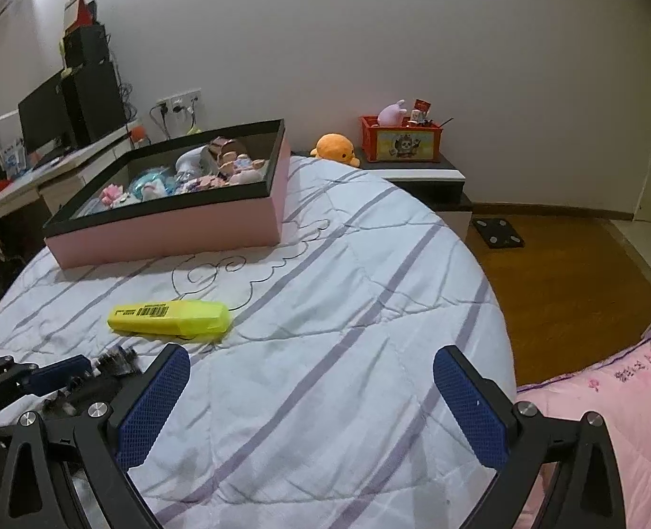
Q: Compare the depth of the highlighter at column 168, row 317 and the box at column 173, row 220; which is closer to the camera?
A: the highlighter
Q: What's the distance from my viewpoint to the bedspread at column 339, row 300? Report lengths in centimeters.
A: 18.9 centimeters
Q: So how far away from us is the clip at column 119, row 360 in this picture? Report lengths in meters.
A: 0.151 meters
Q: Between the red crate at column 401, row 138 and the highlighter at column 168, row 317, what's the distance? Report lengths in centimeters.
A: 115.7 centimeters
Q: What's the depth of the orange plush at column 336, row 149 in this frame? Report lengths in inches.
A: 41.1 inches
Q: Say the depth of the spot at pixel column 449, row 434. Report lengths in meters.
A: 0.116 meters
